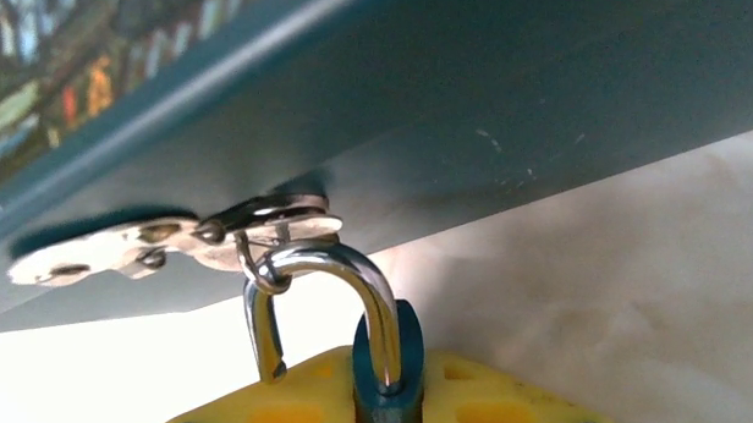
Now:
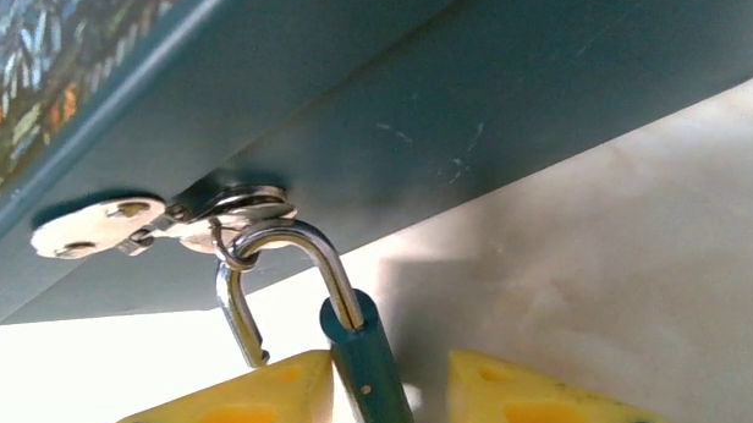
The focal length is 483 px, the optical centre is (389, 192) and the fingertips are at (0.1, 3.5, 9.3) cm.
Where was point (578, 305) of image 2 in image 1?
[667, 333]
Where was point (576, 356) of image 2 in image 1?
[663, 393]
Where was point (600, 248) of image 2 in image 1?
[693, 270]
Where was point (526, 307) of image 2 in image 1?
[600, 333]
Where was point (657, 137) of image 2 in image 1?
out of view
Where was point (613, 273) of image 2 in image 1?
[709, 298]
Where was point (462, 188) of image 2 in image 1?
[531, 196]
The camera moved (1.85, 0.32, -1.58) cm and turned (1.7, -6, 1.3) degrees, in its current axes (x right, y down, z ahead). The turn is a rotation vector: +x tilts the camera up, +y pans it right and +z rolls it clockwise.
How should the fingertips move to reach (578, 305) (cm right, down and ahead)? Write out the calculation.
In image 1: (667, 333)
Lens distortion: small
Corrected for the turn = (667, 333) rotated by (-1.7, 6, -1.3) degrees = (746, 352)
Shift in x = 746 - 578 = 168 px
Pixels from centre = 746 - 389 = 357 px
Depth = (focal length × move right - pixels from centre × move ahead) / shift = (483 × 1.85 - 357 × (-1.58)) / 168 = (893.55 - (-564.06)) / 168 = 1457.61 / 168 = 8.7 cm
Right of the camera = (x - centre x) × depth / focal length = (578 - 389) × 8.7 / 483 = 3.4 cm
Down from the camera = (y - centre y) × depth / focal length = (305 - 192) × 8.7 / 483 = 2.0 cm
Offset = (right, down, depth) - fingertips = (3.4, 2.0, 8.7) - (0.1, 3.5, 9.3) = (3.3, -1.5, -0.6) cm
Would closing now pinch that exact spot? maybe
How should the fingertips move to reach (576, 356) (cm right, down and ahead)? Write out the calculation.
In image 1: (663, 393)
Lens distortion: small
Corrected for the turn = (663, 393) rotated by (-1.7, 6, -1.3) degrees = (744, 418)
Shift in x = 744 - 576 = 168 px
Pixels from centre = 744 - 389 = 355 px
Depth = (focal length × move right - pixels from centre × move ahead) / shift = (483 × 1.85 - 355 × (-1.58)) / 168 = (893.55 - (-560.9)) / 168 = 1454.45 / 168 = 8.7 cm
Right of the camera = (x - centre x) × depth / focal length = (576 - 389) × 8.7 / 483 = 3.4 cm
Down from the camera = (y - centre y) × depth / focal length = (356 - 192) × 8.7 / 483 = 3.0 cm
Offset = (right, down, depth) - fingertips = (3.4, 3.0, 8.7) - (0.1, 3.5, 9.3) = (3.3, -0.5, -0.6) cm
Would closing now pinch that exact spot? maybe
